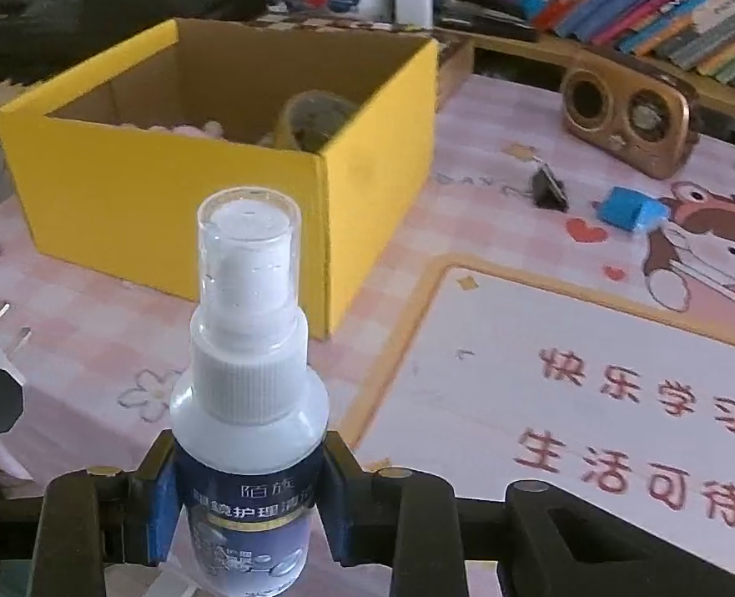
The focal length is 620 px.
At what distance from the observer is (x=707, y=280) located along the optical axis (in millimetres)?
420

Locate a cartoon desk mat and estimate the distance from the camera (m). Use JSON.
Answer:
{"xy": [687, 411], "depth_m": 0.327}

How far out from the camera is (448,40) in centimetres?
66.3

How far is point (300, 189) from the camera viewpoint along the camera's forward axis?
298mm

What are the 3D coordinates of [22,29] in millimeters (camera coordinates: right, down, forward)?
(-512, -422, 788)

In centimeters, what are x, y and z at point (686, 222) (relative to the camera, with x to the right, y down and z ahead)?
(27.5, -6.2, 48.0)

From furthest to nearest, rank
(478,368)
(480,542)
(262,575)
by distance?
(478,368) > (262,575) > (480,542)

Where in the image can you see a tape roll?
(318,120)

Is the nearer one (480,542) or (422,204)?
(480,542)

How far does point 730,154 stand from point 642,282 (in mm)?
305

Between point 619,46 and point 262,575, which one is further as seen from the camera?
point 619,46

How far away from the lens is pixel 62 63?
71.1 cm

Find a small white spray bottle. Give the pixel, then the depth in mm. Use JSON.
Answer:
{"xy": [247, 402], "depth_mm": 99}

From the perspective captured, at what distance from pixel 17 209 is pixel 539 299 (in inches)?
16.48

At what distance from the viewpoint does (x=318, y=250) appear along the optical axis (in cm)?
32.0

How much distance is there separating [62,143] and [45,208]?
6.7 cm

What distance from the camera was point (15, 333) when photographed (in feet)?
1.157

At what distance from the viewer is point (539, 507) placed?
0.085 m

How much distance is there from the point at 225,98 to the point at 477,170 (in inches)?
9.05

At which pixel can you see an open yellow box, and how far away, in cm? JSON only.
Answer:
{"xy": [158, 201], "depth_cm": 33.7}

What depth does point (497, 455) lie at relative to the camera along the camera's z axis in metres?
0.305
